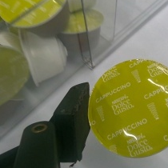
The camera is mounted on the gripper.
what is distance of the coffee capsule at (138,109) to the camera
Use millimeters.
70 mm

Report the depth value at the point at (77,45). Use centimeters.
17.1 cm

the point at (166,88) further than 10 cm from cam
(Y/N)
N

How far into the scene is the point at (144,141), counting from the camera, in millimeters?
65 mm

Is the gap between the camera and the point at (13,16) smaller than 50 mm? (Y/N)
N

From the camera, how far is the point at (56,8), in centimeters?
12.5 cm

